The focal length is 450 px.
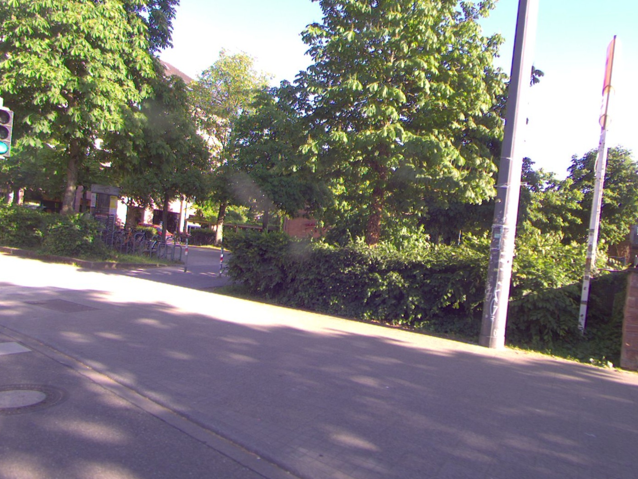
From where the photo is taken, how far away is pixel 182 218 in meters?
65.1

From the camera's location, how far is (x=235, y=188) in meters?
24.9

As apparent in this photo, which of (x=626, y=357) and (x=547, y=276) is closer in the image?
(x=626, y=357)

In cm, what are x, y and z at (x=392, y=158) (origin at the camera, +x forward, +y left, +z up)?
(1027, -170, 178)

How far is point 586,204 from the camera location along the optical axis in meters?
30.0

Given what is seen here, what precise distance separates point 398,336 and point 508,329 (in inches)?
90.9

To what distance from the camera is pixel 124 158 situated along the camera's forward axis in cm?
1979

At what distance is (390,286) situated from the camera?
926cm

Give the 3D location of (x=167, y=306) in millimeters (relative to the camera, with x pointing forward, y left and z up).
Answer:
(9119, 2965, -1283)

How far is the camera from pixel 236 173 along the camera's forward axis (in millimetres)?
24509

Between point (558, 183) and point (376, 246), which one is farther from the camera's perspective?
point (558, 183)

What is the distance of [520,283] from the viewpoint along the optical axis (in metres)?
8.14

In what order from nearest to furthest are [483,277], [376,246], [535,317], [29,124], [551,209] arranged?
[535,317] < [483,277] < [376,246] < [29,124] < [551,209]

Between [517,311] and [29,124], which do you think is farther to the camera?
[29,124]

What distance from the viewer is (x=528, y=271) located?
26.5 feet

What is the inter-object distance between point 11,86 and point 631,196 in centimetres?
3389

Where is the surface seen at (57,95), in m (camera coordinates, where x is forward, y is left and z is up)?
(14.51, 7.89, 4.20)

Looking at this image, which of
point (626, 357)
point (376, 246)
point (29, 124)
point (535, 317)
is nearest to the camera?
point (626, 357)

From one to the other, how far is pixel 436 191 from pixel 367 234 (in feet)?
6.63

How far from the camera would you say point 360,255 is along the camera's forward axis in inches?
377

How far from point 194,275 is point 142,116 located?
21.3ft

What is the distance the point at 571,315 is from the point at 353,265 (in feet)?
15.0

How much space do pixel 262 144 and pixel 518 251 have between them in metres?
21.2
